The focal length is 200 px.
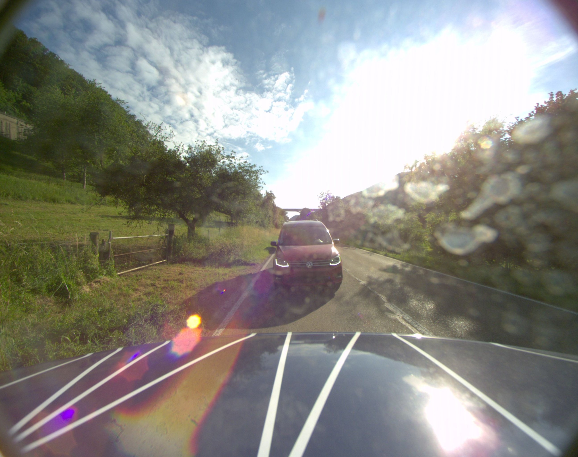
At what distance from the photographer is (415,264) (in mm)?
8300

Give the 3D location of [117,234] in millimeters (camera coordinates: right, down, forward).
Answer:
(-12235, 270, 14409)

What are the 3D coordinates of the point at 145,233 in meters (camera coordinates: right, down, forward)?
(-11.91, 0.25, 16.72)

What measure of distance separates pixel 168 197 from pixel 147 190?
3.78 feet

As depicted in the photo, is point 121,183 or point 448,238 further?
point 448,238

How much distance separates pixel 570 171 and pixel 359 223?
1576cm

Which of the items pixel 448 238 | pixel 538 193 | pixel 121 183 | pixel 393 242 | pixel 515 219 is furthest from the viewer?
pixel 393 242

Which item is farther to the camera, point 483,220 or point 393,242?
point 393,242

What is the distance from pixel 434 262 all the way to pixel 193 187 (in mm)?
12439

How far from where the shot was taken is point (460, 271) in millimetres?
6603

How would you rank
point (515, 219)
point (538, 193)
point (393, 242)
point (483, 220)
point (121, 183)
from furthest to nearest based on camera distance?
point (393, 242) → point (121, 183) → point (483, 220) → point (515, 219) → point (538, 193)

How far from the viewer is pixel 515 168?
7845mm

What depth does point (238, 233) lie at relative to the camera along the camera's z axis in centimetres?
2016

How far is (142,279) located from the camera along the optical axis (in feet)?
20.8

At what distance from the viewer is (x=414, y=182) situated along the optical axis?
735 inches

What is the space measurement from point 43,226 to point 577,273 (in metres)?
26.1

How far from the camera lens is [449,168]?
12935 millimetres

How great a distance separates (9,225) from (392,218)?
26.0m

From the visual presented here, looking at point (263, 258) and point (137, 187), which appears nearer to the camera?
point (263, 258)

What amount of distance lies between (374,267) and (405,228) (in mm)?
12480

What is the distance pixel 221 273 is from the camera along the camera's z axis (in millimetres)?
7884

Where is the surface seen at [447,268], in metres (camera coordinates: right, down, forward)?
(5.64, 1.34, 7.27)

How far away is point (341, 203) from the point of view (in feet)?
202
